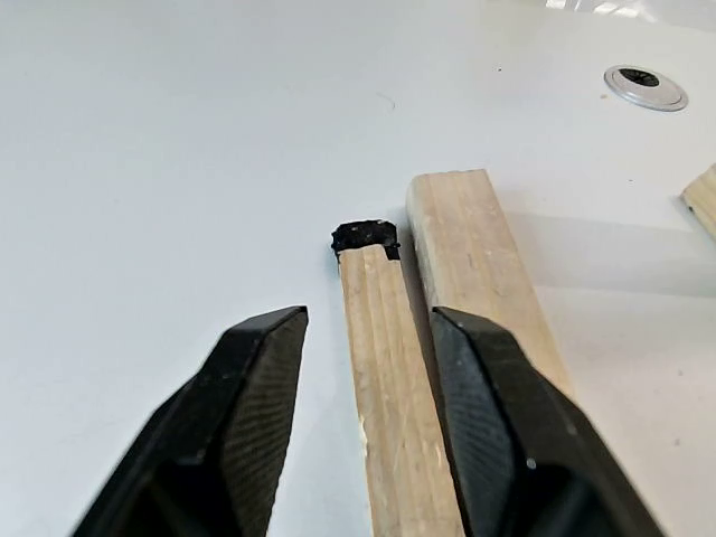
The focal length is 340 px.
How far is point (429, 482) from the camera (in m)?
0.10
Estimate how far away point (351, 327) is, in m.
0.12
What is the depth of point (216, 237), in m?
0.15
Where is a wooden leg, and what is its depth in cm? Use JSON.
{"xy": [411, 489], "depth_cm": 9.4}
